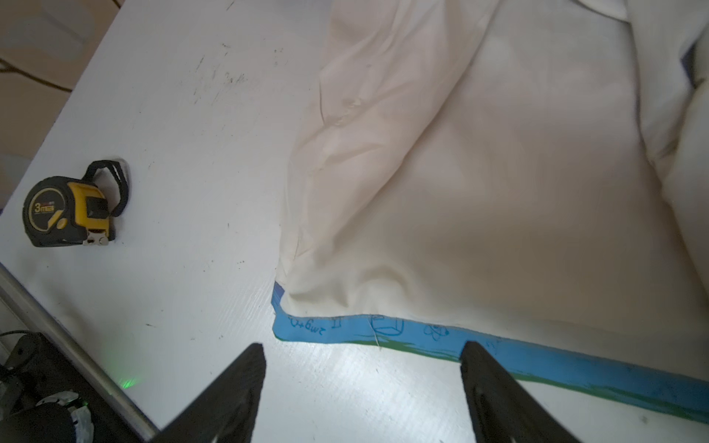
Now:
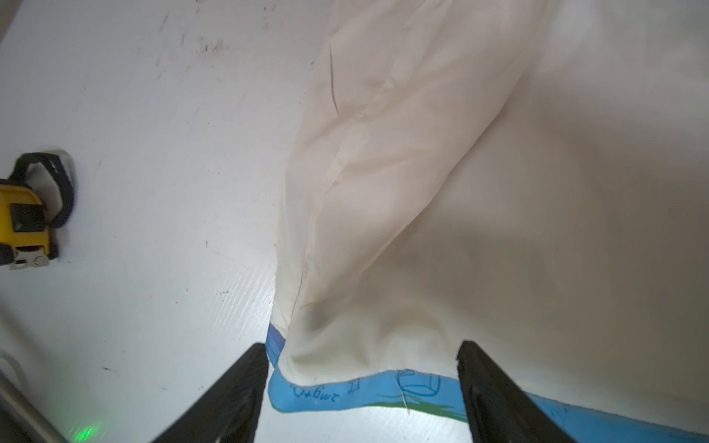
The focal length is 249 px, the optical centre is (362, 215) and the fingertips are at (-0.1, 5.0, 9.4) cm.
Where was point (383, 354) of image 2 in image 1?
[359, 299]
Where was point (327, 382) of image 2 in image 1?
[315, 316]
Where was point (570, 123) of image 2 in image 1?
[494, 125]
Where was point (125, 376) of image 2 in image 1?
[163, 330]
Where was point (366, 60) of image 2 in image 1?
[345, 87]
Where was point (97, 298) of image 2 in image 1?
[143, 269]
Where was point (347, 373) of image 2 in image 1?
[331, 311]
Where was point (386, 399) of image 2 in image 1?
[362, 338]
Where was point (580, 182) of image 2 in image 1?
[502, 166]
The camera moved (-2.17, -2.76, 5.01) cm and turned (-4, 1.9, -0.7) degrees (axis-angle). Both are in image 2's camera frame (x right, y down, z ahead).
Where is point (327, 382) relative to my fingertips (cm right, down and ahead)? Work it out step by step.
In image 1: (315, 316)
Lens distortion: small
With the camera's turn undone = (315, 316) rotated by (4, -1.9, 0.7) degrees = (307, 296)
Disparity in y = 296 - 382 = -86 px
Pixels from centre = 296 - 215 = 81 px
Depth = (focal length × move down - pixels from centre × move ahead) / disparity = (249 × (-2.76) - 81 × 5.01) / (-86) = (-687.24 - 405.81) / (-86) = -1093.05 / (-86) = 12.7 cm
Right of the camera ≈ -1.8 cm
Down from the camera ≈ 8.0 cm
Offset = (right, down, depth) - fingertips = (-1.8, 8.0, 12.7) - (-0.1, 5.0, 9.4) = (-1.7, 3.0, 3.3) cm
Between the fingers? no
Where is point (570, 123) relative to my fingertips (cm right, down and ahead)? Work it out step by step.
In image 1: (494, 125)
Lens distortion: small
With the camera's turn undone = (494, 125) rotated by (4, -1.9, 0.7) degrees = (488, 108)
Disparity in x = 488 - 570 = -82 px
Pixels from centre = 488 - 362 = 126 px
Depth = (focal length × move right - pixels from centre × move ahead) / disparity = (249 × (-2.17) - 126 × 5.01) / (-82) = (-540.33 - 631.26) / (-82) = -1171.59 / (-82) = 14.3 cm
Right of the camera ≈ 11.9 cm
Down from the camera ≈ -5.0 cm
Offset = (right, down, depth) - fingertips = (11.9, -5.0, 14.3) - (-0.1, 5.0, 9.4) = (12.0, -10.0, 4.9) cm
Between the fingers? no
